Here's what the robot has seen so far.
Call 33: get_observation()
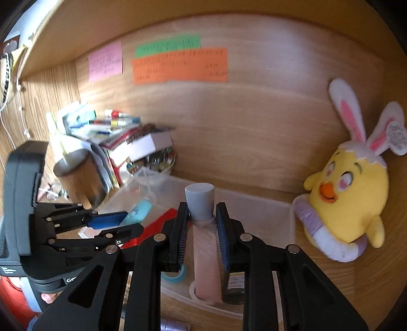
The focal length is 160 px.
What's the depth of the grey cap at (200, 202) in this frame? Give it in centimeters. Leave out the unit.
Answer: 10.9
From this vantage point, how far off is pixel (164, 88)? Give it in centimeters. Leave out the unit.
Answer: 27.8
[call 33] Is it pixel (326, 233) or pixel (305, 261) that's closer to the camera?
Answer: pixel (305, 261)
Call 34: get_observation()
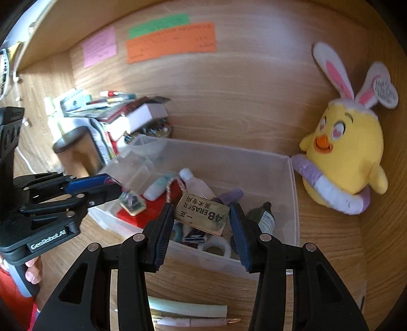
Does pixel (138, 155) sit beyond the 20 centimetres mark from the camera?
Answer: yes
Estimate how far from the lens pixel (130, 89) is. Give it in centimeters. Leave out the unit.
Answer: 32.1
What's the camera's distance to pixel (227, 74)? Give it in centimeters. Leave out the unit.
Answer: 25.0
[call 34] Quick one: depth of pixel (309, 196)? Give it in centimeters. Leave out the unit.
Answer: 22.8
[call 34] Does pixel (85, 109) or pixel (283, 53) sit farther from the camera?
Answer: pixel (85, 109)
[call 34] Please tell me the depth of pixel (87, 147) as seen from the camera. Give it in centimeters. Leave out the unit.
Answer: 24.4
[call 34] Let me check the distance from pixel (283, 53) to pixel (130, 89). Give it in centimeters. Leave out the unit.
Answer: 34.2
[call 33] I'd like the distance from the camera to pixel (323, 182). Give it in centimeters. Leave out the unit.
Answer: 19.0
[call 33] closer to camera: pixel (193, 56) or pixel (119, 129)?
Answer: pixel (193, 56)
